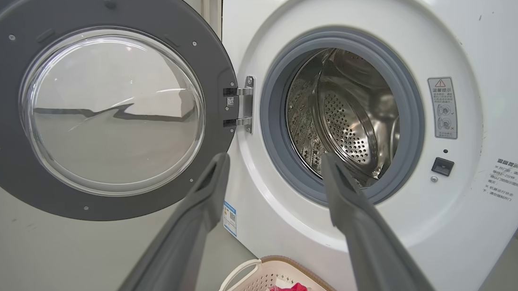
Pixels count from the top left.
- Euclidean the warning label @ column 440, row 83–the washing machine @ column 385, row 62: 76mm.
- the warning label @ column 440, row 83 overall length: 82mm.
